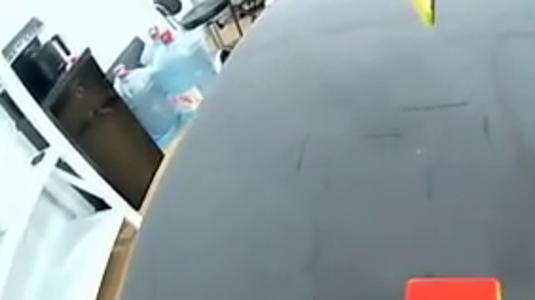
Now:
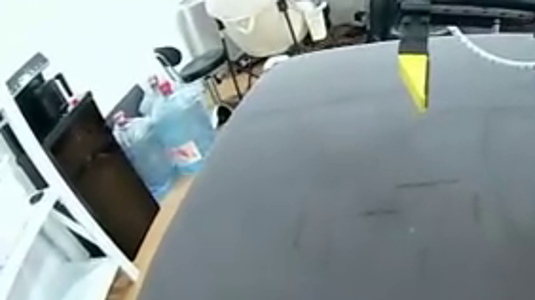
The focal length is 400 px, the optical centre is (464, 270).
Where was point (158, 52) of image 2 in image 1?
[157, 2]
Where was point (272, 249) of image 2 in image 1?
[271, 177]
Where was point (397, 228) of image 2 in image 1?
[402, 151]
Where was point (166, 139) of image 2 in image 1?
[168, 87]
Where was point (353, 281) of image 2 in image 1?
[356, 206]
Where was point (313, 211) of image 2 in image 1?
[315, 137]
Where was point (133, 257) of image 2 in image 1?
[139, 206]
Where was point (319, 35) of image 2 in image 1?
out of view
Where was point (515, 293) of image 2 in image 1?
[526, 217]
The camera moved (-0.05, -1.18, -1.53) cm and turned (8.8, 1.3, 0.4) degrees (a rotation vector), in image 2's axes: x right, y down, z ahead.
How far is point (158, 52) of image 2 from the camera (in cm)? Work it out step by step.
Same point in image 1: (157, 2)
Lens distortion: too large to triangulate
Depth ≈ 135.4 cm
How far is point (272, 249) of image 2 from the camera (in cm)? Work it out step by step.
Same point in image 1: (271, 177)
Lens distortion: too large to triangulate
Depth ≈ 33.3 cm
